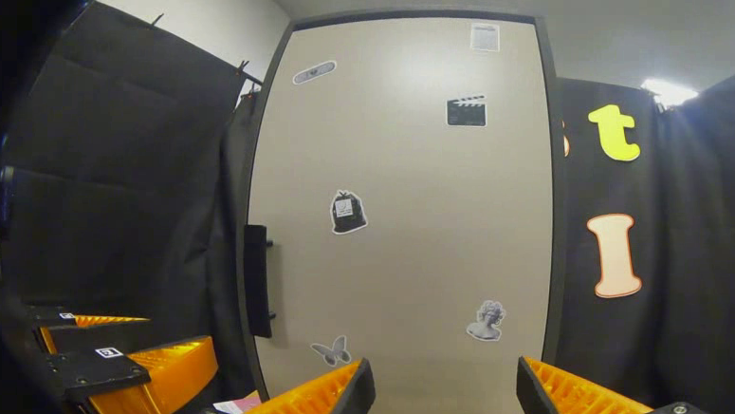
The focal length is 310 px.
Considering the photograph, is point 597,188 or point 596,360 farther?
point 597,188

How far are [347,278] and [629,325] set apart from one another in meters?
0.879

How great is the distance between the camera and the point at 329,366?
314 millimetres

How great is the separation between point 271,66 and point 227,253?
681 mm

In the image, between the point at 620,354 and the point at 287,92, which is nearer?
the point at 287,92

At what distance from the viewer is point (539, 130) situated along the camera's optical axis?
276 millimetres

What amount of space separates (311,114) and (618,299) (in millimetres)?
961

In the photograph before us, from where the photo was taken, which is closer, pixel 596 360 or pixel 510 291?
pixel 510 291

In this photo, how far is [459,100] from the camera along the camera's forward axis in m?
0.305

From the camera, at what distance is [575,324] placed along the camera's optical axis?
2.151ft

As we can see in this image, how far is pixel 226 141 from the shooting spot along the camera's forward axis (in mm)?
1035

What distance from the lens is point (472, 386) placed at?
26.6 cm

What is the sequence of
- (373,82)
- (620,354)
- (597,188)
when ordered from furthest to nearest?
(597,188) → (620,354) → (373,82)

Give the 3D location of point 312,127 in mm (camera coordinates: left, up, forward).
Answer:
(70, 107, 353)

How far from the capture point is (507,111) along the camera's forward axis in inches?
11.33

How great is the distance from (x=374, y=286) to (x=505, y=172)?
0.192 metres

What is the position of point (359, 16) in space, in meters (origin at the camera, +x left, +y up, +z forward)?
(0.032, 0.309, 0.358)

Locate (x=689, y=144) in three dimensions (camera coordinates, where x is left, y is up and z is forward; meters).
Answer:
(-0.952, 0.257, 0.510)

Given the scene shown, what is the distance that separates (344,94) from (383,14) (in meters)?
0.157

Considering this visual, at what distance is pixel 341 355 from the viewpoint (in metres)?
0.311

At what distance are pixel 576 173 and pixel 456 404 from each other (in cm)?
94.6

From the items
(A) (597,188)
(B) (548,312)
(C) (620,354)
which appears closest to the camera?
(B) (548,312)

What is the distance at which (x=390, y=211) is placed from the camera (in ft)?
1.028
